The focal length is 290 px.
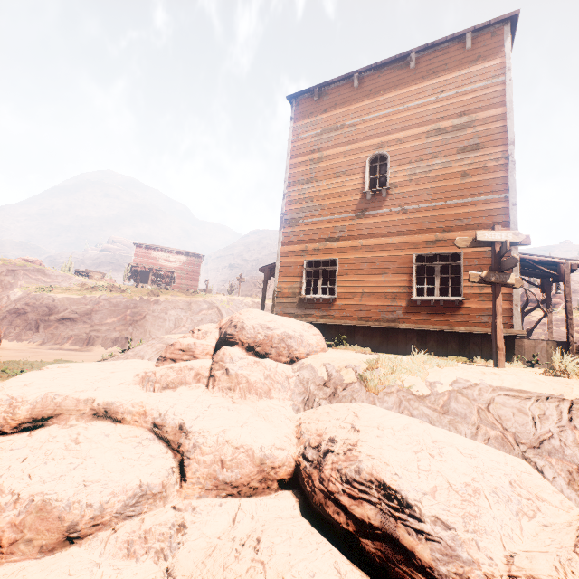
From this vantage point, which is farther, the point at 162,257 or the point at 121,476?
the point at 162,257

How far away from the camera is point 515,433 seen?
3.38 m

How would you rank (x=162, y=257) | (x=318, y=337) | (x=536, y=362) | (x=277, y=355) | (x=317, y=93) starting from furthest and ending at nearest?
1. (x=162, y=257)
2. (x=317, y=93)
3. (x=536, y=362)
4. (x=318, y=337)
5. (x=277, y=355)

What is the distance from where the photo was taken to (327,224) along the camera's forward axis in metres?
11.4

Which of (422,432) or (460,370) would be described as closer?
(422,432)

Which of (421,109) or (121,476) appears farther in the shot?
(421,109)

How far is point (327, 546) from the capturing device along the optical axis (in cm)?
251

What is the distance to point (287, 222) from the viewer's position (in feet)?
40.3

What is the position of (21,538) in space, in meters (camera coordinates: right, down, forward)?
(-2.37, 2.20, 2.56)

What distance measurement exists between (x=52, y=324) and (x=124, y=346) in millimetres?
6727

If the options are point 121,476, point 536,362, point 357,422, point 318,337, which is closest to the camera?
point 121,476

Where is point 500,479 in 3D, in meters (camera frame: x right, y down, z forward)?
(1.98, 1.78, 2.71)

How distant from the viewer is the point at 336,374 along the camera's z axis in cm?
513

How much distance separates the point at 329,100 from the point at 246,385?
12508 millimetres

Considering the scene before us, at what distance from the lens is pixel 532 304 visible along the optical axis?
31.7m

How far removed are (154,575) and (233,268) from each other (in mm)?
77263

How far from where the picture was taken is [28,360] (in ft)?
53.1

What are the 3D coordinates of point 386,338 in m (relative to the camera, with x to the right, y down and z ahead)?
(3.23, 1.64, 9.61)

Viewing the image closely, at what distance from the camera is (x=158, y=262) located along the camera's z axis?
4491cm

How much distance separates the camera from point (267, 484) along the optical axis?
3.52m

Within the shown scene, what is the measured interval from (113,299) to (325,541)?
103 ft

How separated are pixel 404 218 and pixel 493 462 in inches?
329

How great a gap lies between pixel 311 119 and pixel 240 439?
13.0 metres
